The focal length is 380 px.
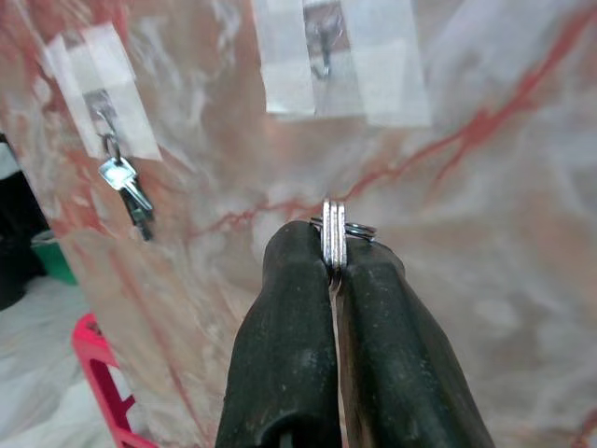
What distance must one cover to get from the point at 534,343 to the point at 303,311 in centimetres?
21.2

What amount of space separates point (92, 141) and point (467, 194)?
32.5cm

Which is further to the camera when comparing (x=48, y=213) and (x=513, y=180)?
(x=48, y=213)

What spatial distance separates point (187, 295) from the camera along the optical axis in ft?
1.22

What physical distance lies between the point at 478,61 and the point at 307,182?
11.8 cm

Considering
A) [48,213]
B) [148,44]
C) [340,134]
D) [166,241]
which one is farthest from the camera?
[48,213]

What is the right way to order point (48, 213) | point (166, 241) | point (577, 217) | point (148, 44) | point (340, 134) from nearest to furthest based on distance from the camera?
point (577, 217) → point (340, 134) → point (148, 44) → point (166, 241) → point (48, 213)

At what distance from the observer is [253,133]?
25.5 cm

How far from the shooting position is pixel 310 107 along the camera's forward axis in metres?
0.23

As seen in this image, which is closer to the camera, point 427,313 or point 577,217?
point 427,313

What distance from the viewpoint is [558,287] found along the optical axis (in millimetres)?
198

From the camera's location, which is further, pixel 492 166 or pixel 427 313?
pixel 492 166

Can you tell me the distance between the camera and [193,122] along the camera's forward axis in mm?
278

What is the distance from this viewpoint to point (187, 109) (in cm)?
27.6

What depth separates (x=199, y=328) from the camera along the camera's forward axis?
38.6 centimetres

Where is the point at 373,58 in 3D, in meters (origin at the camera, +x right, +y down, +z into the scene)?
(0.037, -0.084, 0.197)

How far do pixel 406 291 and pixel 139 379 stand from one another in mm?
547

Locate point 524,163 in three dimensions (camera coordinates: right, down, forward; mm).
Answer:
(108, -27, 183)

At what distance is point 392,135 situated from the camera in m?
0.21

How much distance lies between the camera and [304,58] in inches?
8.50

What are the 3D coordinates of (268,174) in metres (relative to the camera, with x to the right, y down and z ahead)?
(-0.024, -0.031, 0.262)

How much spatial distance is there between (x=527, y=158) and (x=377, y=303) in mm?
157

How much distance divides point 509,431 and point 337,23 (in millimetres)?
277
